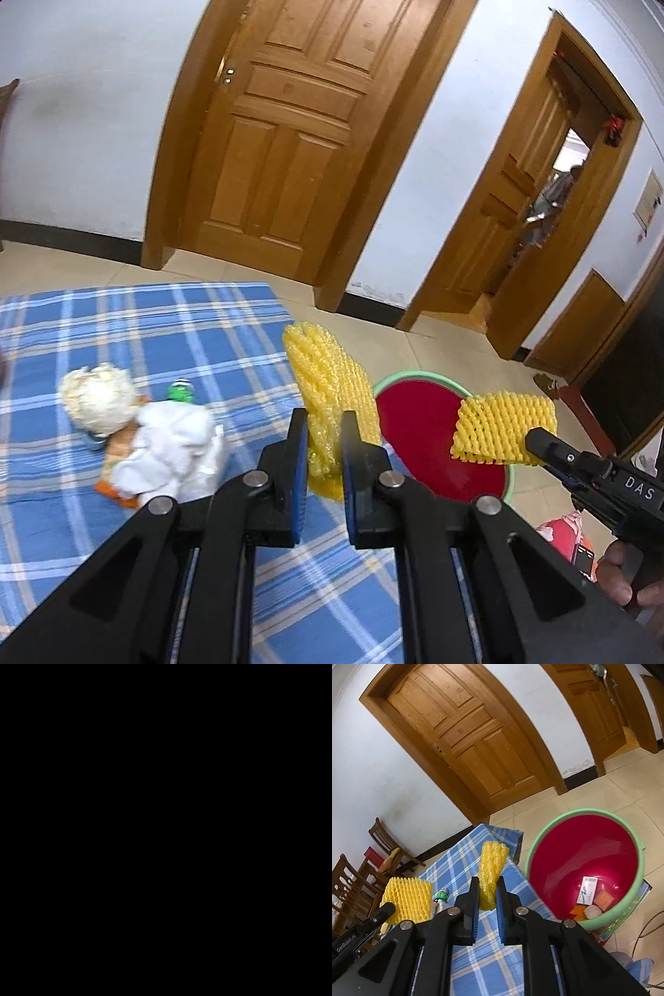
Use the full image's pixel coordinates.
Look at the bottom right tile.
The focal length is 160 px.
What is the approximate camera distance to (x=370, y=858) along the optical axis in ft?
5.84

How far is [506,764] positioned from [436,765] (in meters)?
0.66

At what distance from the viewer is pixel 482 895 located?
0.10 m

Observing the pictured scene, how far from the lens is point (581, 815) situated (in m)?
0.31

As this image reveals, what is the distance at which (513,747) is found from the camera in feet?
4.24

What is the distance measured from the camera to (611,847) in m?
0.30

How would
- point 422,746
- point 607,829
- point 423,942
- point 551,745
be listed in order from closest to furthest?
point 423,942 → point 607,829 → point 551,745 → point 422,746

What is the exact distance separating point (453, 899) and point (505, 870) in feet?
0.46

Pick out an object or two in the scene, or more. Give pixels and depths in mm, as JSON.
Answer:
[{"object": "small white box", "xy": [588, 890], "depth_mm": 385}]

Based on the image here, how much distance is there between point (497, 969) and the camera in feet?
0.52

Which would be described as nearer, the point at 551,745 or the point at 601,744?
the point at 551,745

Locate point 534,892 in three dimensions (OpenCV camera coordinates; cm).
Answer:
(6.1, 10.0, 23.5)

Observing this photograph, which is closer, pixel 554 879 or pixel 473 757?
pixel 554 879

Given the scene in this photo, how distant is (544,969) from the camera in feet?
0.12

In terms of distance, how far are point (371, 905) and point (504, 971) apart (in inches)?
49.14

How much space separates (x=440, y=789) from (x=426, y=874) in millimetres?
1047

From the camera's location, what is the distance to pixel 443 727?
1183 millimetres

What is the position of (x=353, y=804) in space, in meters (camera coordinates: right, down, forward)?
(-1.888, -0.390, 1.386)
